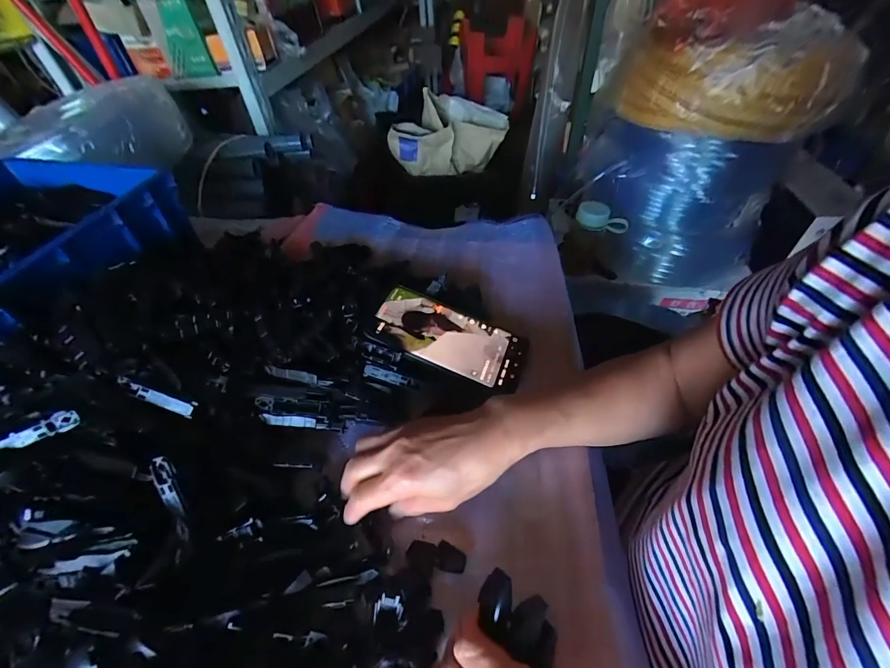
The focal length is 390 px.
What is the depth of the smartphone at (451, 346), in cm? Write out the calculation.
Edges: (376, 312), (521, 372)
Actual size parallel to the image plane: about 16.4 cm
Size in pixels = sqrt((521 - 376)^2 + (372 - 312)^2) = 157 px
Depth = focal length * actual size / size in pixels = 390 * 16.4 / 157 = 40.7 cm
